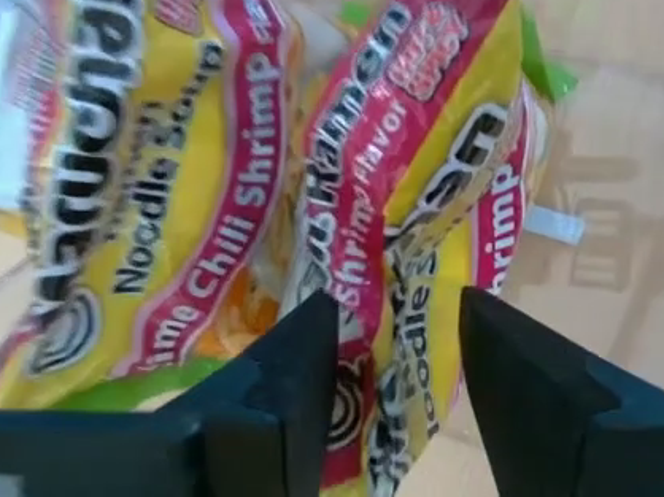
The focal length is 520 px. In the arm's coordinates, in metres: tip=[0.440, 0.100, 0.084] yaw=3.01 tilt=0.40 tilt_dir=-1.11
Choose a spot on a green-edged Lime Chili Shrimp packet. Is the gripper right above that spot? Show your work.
Green-edged Lime Chili Shrimp packet: at (418, 197)
Where the gripper would land: (396, 306)
Gap right in the image ≈ 0.006 m
Gap up in the image ≈ 0.023 m
Image right, in the arm's axes = (cos(yaw), sin(yaw)) = (cos(3.01), sin(3.01)) = (-0.991, 0.131)
Image up, in the arm's axes = (-sin(yaw), cos(yaw)) = (-0.131, -0.991)
Move = gap right × image right + gap up × image up = 0.006 × (-0.991, 0.131) + 0.023 × (-0.131, -0.991) = (-0.009, -0.022) m
Target = tip + move = (0.440, 0.100) + (-0.009, -0.022) = (0.431, 0.078) m
Distance to move = √((-0.009)² + (-0.022)²) = 0.024 m
Lined up (within 0.02 m)? 0.024 ≥ 0.02, so no
